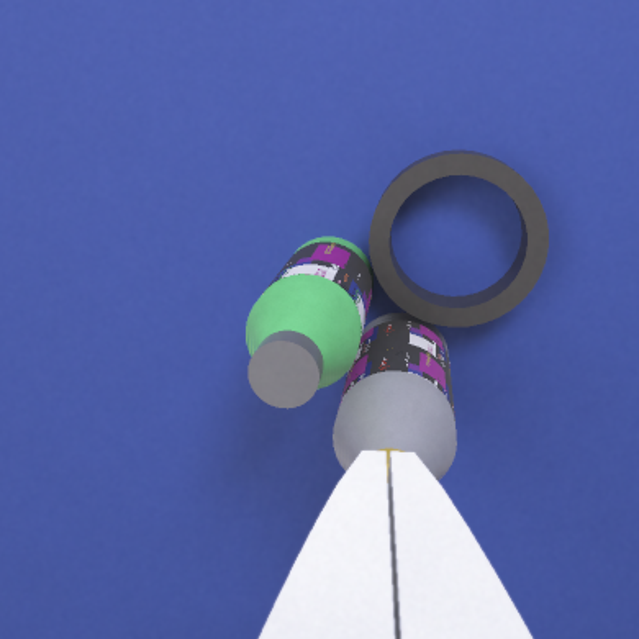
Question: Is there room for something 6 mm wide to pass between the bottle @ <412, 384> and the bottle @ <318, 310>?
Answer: Yes

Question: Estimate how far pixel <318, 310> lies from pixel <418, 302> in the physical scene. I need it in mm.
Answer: 106

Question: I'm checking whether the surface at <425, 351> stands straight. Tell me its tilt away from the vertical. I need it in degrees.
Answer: 0

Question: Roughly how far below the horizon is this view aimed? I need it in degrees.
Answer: 70

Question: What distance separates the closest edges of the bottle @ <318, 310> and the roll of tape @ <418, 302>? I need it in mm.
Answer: 4

